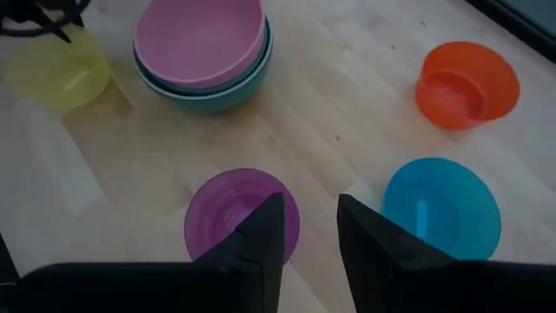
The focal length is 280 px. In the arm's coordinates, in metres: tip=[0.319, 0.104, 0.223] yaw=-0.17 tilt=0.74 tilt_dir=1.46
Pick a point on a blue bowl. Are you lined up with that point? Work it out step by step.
Blue bowl: at (439, 203)
Spot straight below the gripper: (299, 248)
Error right in the picture: about 0.167 m
Error up in the picture: about 0.051 m
Picture right, in the arm's axes = (cos(yaw), sin(yaw)) = (cos(-0.17), sin(-0.17)) = (0.986, -0.169)
Picture up, in the arm's axes = (-sin(yaw), cos(yaw)) = (0.169, 0.986)
Move = error right * picture right + error up * picture up = 0.167 * (0.986, -0.169) + 0.051 * (0.169, 0.986) = (0.173, 0.022) m
New position = tip + move = (0.319, 0.104) + (0.173, 0.022) = (0.492, 0.126) m
Length of the move = sqrt(0.173^2 + 0.022^2) = 0.174 m
Lined up (within 0.02 m)? 0.174 >= 0.02, so no
